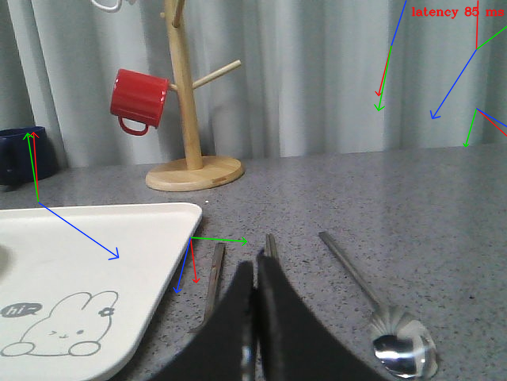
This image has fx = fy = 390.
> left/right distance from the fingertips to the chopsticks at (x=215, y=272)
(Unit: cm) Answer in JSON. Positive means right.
{"right_cm": -3.5}
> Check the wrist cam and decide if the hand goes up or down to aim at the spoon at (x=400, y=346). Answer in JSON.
{"estimate": "down"}
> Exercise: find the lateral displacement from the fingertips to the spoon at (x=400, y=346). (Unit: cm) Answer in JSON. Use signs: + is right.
{"right_cm": 8.5}
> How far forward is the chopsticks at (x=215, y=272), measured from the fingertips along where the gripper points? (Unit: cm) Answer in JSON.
{"estimate_cm": 18.7}
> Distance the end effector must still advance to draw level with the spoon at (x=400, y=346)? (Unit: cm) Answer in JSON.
{"estimate_cm": 8.8}
